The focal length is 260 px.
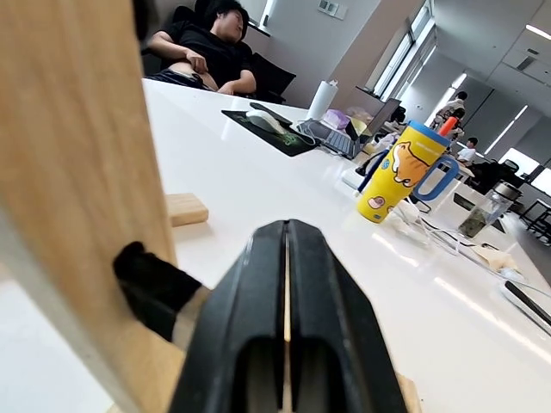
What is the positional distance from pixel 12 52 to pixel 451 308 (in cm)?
41.6

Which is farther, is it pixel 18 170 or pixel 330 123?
pixel 330 123

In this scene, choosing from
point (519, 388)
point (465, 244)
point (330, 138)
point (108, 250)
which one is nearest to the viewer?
point (108, 250)

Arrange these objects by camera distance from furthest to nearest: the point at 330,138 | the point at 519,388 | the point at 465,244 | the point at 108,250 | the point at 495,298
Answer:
the point at 330,138 → the point at 465,244 → the point at 495,298 → the point at 519,388 → the point at 108,250

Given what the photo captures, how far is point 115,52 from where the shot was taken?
68 mm

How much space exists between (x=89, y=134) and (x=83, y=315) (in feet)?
0.158

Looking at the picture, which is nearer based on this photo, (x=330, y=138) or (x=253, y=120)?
(x=253, y=120)

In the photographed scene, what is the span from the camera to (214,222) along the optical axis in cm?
26.7

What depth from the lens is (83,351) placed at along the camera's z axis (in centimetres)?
8.1

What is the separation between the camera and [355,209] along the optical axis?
44.9cm

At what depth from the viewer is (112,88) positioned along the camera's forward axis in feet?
0.232

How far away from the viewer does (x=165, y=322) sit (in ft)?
0.241

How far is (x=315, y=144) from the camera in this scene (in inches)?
26.51

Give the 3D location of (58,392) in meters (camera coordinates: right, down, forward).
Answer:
(-0.110, 0.086, 0.128)

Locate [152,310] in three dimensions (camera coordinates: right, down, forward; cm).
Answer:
(-3.6, 2.6, 7.4)

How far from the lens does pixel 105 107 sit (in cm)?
7.0

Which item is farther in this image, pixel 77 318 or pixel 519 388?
pixel 519 388

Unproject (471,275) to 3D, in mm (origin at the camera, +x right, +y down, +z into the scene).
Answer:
(315, 94, 431)

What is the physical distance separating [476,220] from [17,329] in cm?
75.2

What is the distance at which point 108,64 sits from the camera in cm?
6.7

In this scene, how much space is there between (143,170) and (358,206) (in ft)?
1.333

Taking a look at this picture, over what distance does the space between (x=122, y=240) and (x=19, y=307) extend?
5.14 inches

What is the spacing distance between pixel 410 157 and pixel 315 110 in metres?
0.491
